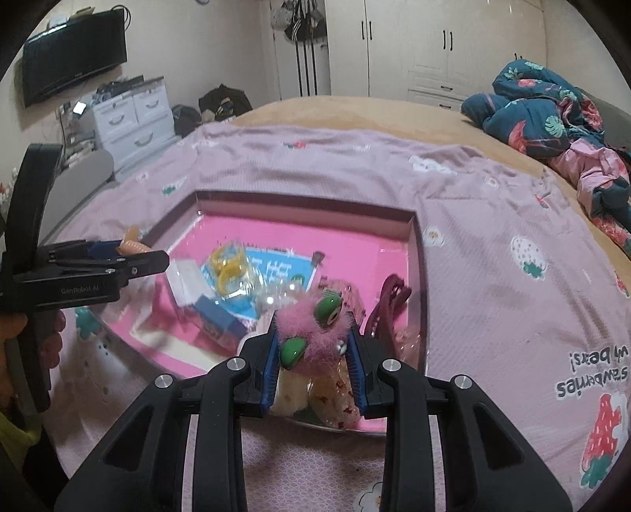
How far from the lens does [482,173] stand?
0.39 meters

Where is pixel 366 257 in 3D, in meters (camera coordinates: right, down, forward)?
(0.058, -0.001, 0.256)

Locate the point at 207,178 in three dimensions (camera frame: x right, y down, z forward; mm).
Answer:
(-193, -148, 396)

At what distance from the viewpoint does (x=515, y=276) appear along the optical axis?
202 mm

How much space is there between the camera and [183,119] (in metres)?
1.31

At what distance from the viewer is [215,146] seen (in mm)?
543

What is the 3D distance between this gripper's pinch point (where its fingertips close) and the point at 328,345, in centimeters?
3.1

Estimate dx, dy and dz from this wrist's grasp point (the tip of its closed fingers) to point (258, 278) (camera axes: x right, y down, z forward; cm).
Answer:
(-5.2, -1.8, 9.3)

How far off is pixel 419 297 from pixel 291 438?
14.9 centimetres

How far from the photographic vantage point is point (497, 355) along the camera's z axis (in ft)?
0.50

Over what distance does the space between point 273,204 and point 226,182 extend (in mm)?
148

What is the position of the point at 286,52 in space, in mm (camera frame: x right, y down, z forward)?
(-355, -2721, 2301)

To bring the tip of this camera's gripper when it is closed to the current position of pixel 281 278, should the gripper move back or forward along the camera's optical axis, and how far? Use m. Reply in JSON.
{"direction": "forward", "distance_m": 0.106}

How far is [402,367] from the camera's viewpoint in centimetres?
7.4

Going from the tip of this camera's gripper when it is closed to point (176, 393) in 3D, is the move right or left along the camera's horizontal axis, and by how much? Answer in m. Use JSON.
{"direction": "left", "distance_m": 0.044}

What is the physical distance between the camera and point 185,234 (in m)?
0.30

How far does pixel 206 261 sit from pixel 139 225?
0.18 meters

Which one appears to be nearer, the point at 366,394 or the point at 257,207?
the point at 366,394

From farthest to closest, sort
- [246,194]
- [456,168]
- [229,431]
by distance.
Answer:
[456,168] > [246,194] > [229,431]

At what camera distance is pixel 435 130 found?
694 mm

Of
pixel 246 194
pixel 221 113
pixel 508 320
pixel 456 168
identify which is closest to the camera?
pixel 508 320

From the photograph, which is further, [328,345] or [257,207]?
[257,207]

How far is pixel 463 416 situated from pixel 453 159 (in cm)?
51.6

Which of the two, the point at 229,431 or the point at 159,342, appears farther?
the point at 159,342

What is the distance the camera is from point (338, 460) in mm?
119

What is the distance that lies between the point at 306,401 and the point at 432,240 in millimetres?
222

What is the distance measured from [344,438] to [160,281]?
246mm
